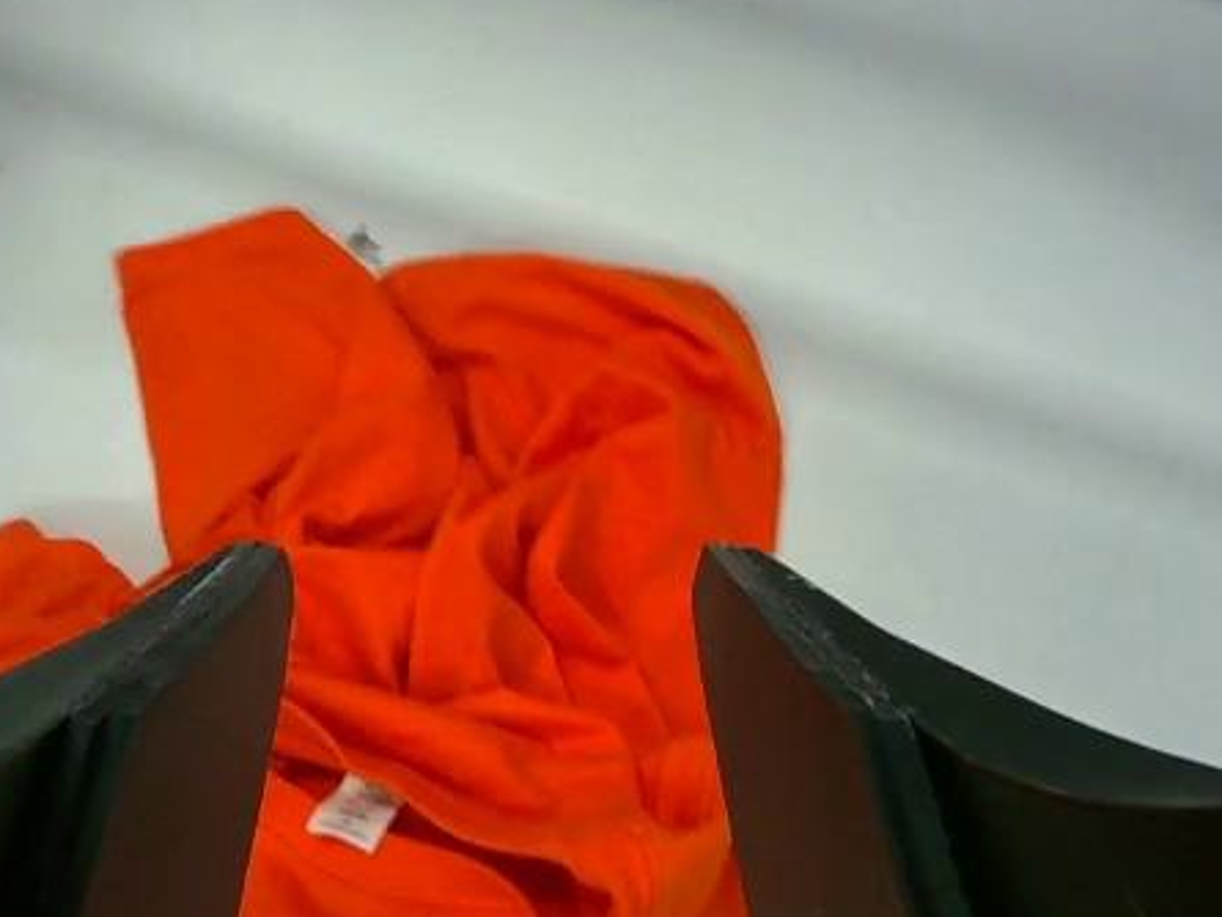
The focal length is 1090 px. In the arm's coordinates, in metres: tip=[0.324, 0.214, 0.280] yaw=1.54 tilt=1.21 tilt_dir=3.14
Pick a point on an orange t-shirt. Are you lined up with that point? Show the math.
Orange t-shirt: pixel (492, 454)
Going straight down, the gripper lands at: (560, 718)
Error right in the picture ≈ -0.025 m
Error up in the picture ≈ 0.105 m
Picture right, in the arm's axes = (cos(yaw), sin(yaw)) = (cos(1.54), sin(1.54)) = (0.031, 1.000)
Picture up, in the arm's axes = (-sin(yaw), cos(yaw)) = (-1.000, 0.031)
Move = error right × picture right + error up × picture up = -0.025 × (0.031, 1.000) + 0.105 × (-1.000, 0.031) = (-0.106, -0.022) m
Target = tip + move = (0.324, 0.214) + (-0.106, -0.022) = (0.218, 0.192) m
Length of the move = √((-0.106)² + (-0.022)²) = 0.108 m
Lined up (within 0.02 m)? 0.108 ≥ 0.02, so no
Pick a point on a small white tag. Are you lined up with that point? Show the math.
Small white tag: pixel (361, 811)
Going straight down, the gripper lands at: (560, 718)
Error right in the picture ≈ -0.068 m
Error up in the picture ≈ -0.030 m
Picture right, in the arm's axes = (cos(yaw), sin(yaw)) = (cos(1.54), sin(1.54)) = (0.031, 1.000)
Picture up, in the arm's axes = (-sin(yaw), cos(yaw)) = (-1.000, 0.031)
Move = error right × picture right + error up × picture up = -0.068 × (0.031, 1.000) + (-0.030) × (-1.000, 0.031) = (0.028, -0.069) m
Target = tip + move = (0.324, 0.214) + (0.028, -0.069) = (0.352, 0.145) m
Length of the move = √(0.028² + (-0.069)²) = 0.074 m
Lined up (within 0.02 m)? 0.074 ≥ 0.02, so no
